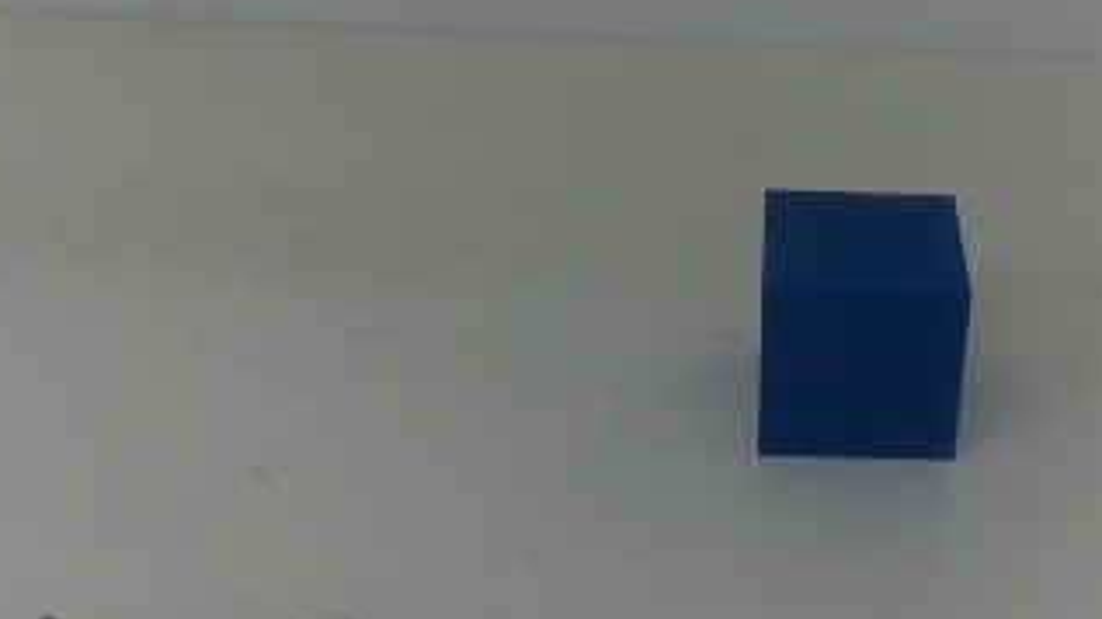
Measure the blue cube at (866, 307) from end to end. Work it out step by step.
Actual size ≈ 6.9 cm
Endpoints: (863, 457), (869, 193)
Apparent size = √((869 − 863)² + (457 − 193)²) = 264 px
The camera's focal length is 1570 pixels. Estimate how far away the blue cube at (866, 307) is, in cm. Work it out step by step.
Depth = focal length × actual size / apparent size = 1570 × 6.9 / 264 = 41.0 cm
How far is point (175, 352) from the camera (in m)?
0.436
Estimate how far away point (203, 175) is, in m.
0.529
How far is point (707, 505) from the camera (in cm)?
38.5
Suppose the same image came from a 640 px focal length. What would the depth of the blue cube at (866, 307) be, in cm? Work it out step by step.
Depth = focal length × actual size / apparent size = 640 × 6.9 / 264 = 16.7 cm
